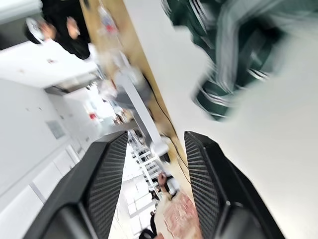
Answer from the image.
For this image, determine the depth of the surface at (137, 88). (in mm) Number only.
394

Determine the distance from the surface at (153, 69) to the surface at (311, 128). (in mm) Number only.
309

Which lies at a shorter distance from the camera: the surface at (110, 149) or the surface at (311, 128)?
surface at (110, 149)

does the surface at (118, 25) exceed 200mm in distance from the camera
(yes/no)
yes

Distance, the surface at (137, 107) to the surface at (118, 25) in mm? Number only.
271

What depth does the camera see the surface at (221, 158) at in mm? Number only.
65

